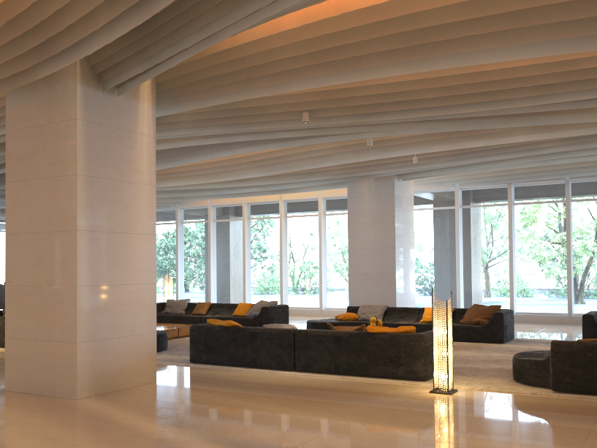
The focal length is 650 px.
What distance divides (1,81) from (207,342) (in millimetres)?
4395

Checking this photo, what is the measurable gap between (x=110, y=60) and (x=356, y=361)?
4.65 metres

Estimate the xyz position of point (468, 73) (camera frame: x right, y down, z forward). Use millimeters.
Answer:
(2163, -1910, 8236)

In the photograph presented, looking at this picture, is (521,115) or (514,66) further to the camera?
(521,115)

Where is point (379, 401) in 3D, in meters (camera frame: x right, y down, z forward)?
(0.86, 1.89, 6.80)

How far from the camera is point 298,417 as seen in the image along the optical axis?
20.1 feet

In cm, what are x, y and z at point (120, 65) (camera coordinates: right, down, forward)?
(-194, -172, 720)

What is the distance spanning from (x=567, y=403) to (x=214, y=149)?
25.5 ft

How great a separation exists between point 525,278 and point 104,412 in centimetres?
1234

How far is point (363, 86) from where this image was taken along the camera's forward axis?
8803mm

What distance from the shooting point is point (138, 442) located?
535 cm

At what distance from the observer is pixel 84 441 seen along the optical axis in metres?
5.41

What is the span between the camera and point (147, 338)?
8.14 m

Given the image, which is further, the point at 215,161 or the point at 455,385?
the point at 215,161

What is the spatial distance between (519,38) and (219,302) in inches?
635

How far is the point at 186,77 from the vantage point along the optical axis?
822 centimetres

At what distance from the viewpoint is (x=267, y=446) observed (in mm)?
5138

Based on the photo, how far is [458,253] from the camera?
16872 mm

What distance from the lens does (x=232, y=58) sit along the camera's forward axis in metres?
7.55

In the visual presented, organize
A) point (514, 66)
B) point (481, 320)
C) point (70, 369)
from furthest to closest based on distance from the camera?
point (481, 320)
point (514, 66)
point (70, 369)

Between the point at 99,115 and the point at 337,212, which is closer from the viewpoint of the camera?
the point at 99,115

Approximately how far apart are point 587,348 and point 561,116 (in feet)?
12.5

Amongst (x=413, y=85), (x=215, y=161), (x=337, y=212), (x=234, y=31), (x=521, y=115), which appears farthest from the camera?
(x=337, y=212)
